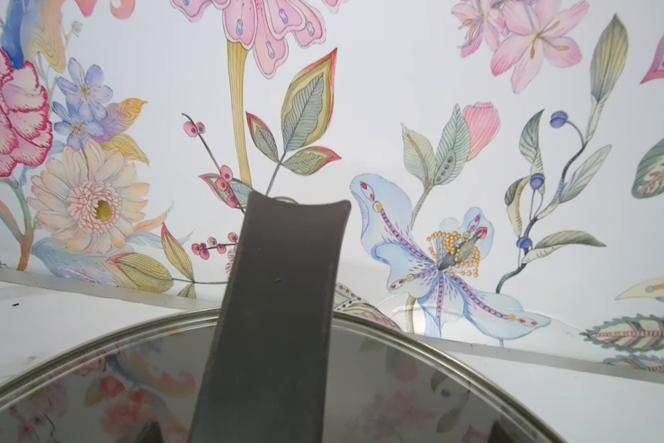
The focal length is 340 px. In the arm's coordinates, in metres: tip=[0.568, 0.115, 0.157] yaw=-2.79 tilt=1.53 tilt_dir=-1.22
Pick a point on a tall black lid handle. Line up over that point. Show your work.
Tall black lid handle: at (270, 351)
Spot straight below the gripper: (325, 440)
Offset right in the picture ≈ -0.017 m
Offset up in the picture ≈ 0.004 m
Picture right, in the arm's axes = (cos(yaw), sin(yaw)) = (cos(-2.79), sin(-2.79)) = (-0.939, -0.344)
Picture up, in the arm's axes = (-sin(yaw), cos(yaw)) = (0.344, -0.939)
Move = offset right × picture right + offset up × picture up = -0.017 × (-0.939, -0.344) + 0.004 × (0.344, -0.939) = (0.017, 0.002) m
Target = tip + move = (0.568, 0.115) + (0.017, 0.002) = (0.585, 0.117) m
Length of the move = √(0.017² + 0.002²) = 0.017 m
Lined up before the move (within 0.02 m)? 0.017 < 0.02, so yes
